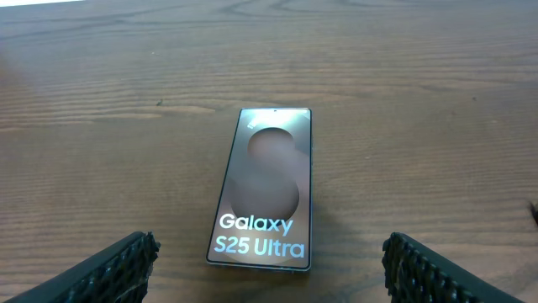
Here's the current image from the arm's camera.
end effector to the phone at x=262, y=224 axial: 94 millimeters
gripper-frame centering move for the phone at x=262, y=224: left by 6 millimeters and down by 71 millimeters
